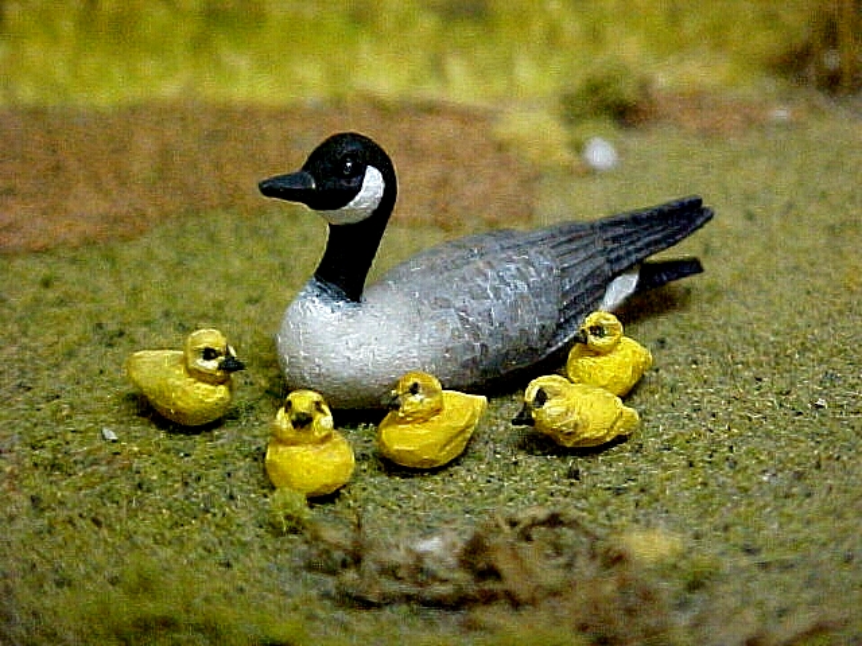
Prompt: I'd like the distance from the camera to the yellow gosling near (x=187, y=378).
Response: roughly 161 millimeters

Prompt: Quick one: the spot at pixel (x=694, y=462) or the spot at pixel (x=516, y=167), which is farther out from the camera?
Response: the spot at pixel (x=516, y=167)

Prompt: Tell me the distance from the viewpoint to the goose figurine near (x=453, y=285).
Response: roughly 167 millimeters

